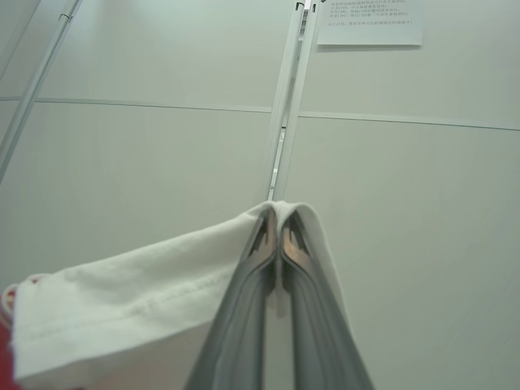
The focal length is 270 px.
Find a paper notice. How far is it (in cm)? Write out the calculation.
Location: (375, 22)
Edge pixels: (322, 22), (421, 22)
Apparent size = 421 − 322 = 99 px
Real size ≈ 30.3 cm
Depth = focal length × real size ÷ apparent size = 270 × 30.3 ÷ 99 = 82.6 cm
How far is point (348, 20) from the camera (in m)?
0.840
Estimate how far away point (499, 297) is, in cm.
57.5
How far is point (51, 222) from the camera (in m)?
0.802
